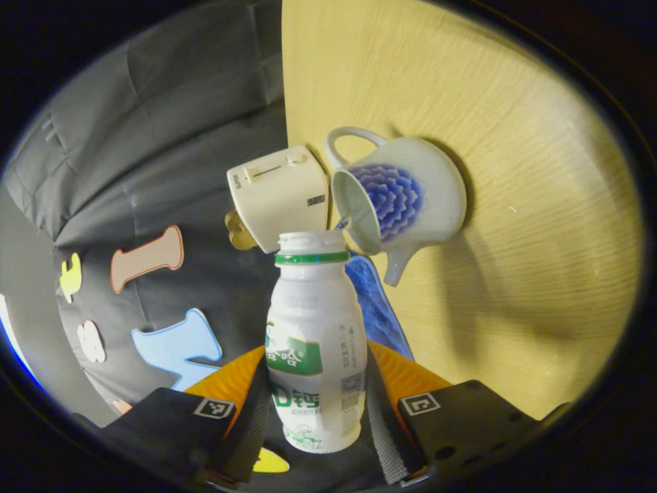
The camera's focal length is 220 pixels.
depth reading for the spot at <175, 187> - 61.2cm
direct distance the spot at <343, 341>–the blue cloth coaster at <375, 308> - 31.1cm
more remote of the spot at <412, 385> and the blue cloth coaster at <375, 308> - The blue cloth coaster at <375, 308>
